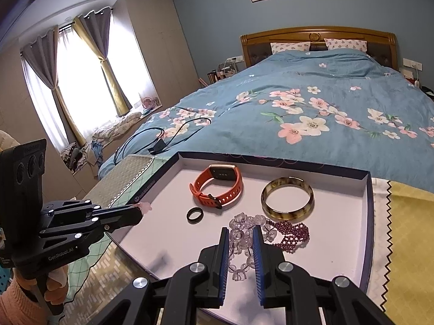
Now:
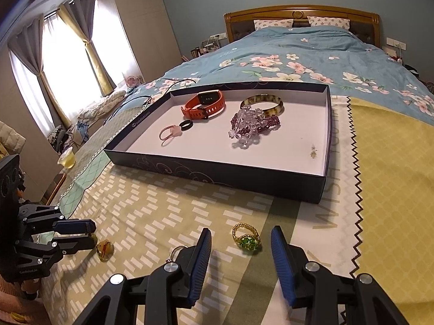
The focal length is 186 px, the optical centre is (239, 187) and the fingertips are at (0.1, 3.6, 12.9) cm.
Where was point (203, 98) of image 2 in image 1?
[216, 173]
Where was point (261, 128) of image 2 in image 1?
[286, 245]
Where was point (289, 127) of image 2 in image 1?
[319, 239]
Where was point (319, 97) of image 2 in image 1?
[356, 184]
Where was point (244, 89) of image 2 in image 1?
[266, 165]
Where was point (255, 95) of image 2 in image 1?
[279, 177]
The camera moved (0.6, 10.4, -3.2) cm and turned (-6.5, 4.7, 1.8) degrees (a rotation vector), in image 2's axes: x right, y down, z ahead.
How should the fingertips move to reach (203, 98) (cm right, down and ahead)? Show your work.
Match in image 1: (216, 173)
Lens distortion: too large to triangulate
Estimated depth ≈ 28.6 cm
Right of the camera ≈ -6.2 cm
Down from the camera ≈ -15.2 cm
Offset = (right, down, depth) - fingertips = (-6.2, -15.2, 28.6) - (0.1, 3.6, 12.9) = (-6.3, -18.8, 15.7) cm
Is that point where the fingertips would close? no
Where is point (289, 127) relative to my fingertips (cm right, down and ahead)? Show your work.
Match in image 1: (319, 239)
Lens distortion: too large to triangulate
Estimated depth ≈ 21.0 cm
Right of the camera ≈ 6.0 cm
Down from the camera ≈ -7.3 cm
Offset = (right, down, depth) - fingertips = (6.0, -7.3, 21.0) - (0.1, 3.6, 12.9) = (5.9, -10.9, 8.1) cm
Is that point where the fingertips would close? no
